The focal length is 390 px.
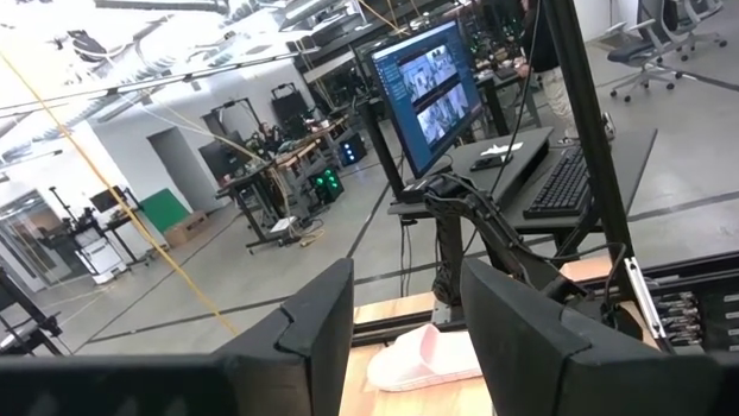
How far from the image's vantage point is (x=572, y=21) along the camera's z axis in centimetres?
60.6

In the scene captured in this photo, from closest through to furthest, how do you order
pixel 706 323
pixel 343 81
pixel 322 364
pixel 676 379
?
pixel 676 379
pixel 322 364
pixel 706 323
pixel 343 81

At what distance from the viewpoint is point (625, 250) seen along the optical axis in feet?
2.428

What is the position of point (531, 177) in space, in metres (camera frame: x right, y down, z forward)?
(0.550, -0.103, 1.291)

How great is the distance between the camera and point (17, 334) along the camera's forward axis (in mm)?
2172

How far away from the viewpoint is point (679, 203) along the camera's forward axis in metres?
2.294

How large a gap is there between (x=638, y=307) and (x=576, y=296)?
0.256 metres

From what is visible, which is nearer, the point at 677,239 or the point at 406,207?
the point at 406,207

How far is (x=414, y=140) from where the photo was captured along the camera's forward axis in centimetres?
122.2

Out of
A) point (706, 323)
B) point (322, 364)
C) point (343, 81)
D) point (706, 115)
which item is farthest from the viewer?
point (343, 81)

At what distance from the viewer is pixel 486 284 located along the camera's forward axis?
86 millimetres

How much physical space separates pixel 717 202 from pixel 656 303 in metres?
2.004

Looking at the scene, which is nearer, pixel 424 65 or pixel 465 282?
pixel 465 282

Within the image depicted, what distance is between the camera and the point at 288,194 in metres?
4.831

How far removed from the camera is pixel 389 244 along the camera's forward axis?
11.636 feet

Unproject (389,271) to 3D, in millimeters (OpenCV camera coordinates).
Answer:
(159, 513, 3103)

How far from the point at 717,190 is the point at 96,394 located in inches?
121.01

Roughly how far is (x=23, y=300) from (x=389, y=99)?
8.005 feet

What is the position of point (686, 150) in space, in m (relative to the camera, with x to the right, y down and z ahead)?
(2.336, -0.425, 2.768)

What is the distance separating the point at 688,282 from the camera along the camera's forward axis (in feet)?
2.465

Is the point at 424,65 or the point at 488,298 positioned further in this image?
the point at 424,65

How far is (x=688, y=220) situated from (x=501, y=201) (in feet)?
5.662

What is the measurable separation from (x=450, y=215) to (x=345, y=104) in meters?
5.339
